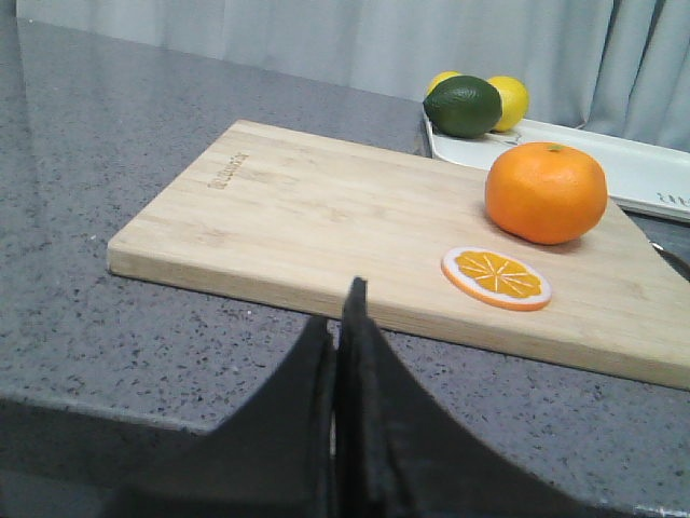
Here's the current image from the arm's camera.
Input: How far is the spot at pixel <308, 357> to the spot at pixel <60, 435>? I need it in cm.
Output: Approximately 13.5 centimeters
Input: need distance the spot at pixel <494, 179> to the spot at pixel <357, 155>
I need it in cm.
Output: Approximately 12.6 centimeters
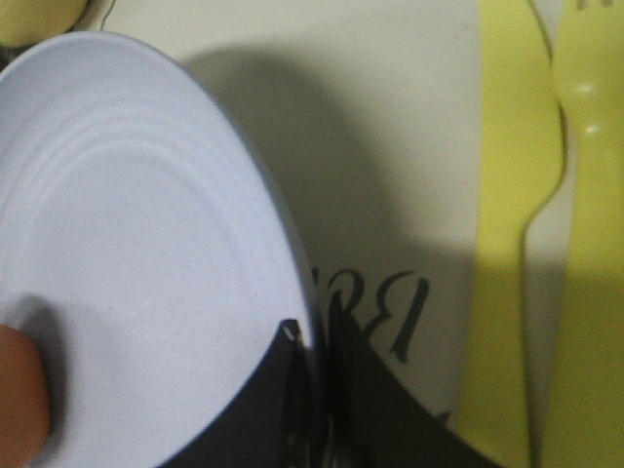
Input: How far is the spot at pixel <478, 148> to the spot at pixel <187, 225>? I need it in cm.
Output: Approximately 9.8 centimeters
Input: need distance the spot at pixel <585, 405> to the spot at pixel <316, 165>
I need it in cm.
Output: Approximately 11.2 centimeters
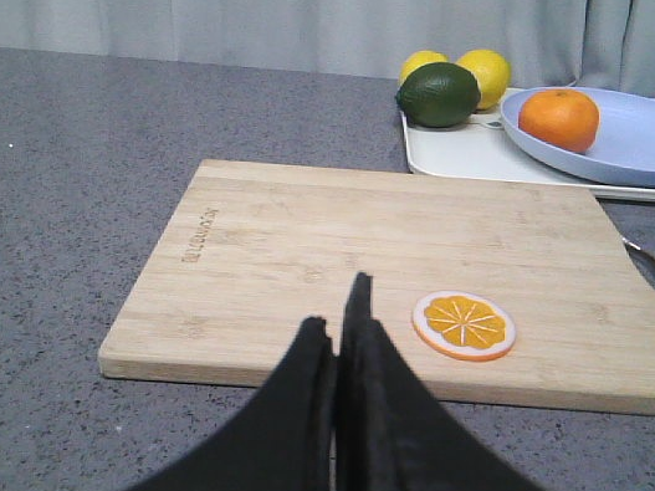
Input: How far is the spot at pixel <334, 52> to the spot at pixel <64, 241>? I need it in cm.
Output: Approximately 46.7 centimeters
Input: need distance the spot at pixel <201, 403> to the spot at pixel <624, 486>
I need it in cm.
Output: Approximately 20.5 centimeters
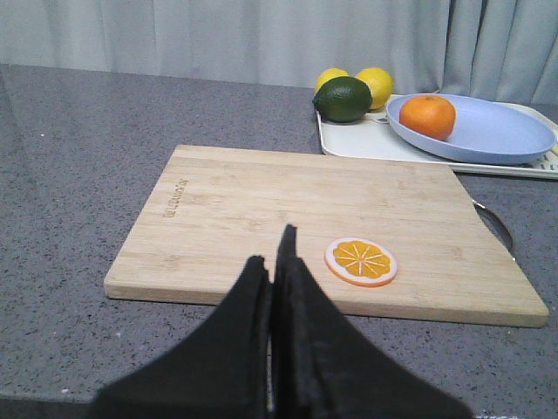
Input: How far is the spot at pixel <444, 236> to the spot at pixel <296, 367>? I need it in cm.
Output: Approximately 34.4 centimeters
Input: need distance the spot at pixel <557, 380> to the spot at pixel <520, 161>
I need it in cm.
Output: Approximately 31.7 centimeters
